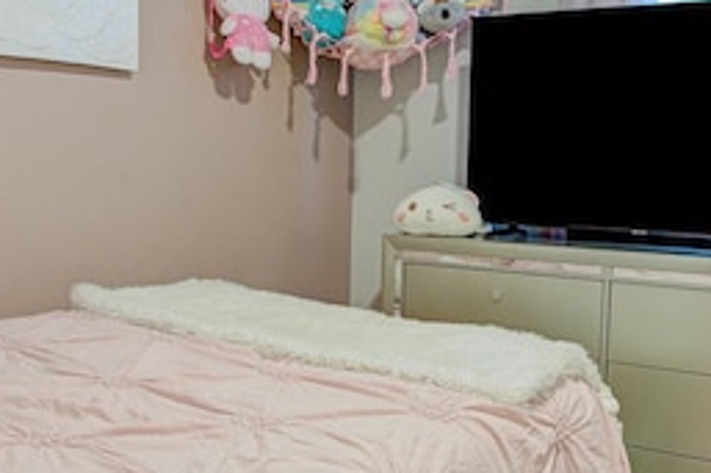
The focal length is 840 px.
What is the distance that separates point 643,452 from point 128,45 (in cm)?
196

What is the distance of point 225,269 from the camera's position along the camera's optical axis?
305cm

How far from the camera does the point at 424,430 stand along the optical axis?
1.43 metres

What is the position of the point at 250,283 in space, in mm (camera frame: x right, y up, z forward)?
(-382, -175, 3140)

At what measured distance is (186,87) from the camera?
2.85 m

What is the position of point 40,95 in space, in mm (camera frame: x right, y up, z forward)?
(-879, 395, 2418)

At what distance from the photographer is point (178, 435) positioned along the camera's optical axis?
4.60 ft

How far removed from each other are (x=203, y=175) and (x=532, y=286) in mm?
1185

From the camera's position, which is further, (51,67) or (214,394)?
(51,67)

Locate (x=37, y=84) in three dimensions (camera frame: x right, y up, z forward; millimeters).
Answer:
(-883, 424, 2408)

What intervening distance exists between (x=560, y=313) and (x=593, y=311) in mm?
106

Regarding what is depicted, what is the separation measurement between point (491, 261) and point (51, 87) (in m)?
1.41

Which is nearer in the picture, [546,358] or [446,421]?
[446,421]

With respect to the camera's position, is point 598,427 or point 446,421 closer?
point 446,421

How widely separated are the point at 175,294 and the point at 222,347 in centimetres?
50

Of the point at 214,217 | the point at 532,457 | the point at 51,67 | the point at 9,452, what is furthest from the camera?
the point at 214,217

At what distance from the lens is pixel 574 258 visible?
8.22 feet

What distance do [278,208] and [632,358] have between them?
1.45 meters

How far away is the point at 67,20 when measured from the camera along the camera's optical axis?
7.93 feet

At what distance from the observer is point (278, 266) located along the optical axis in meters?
3.26

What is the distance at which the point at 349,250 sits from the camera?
11.8 ft

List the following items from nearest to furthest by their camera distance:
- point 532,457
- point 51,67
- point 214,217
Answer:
1. point 532,457
2. point 51,67
3. point 214,217

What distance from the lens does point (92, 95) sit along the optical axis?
2.55 m
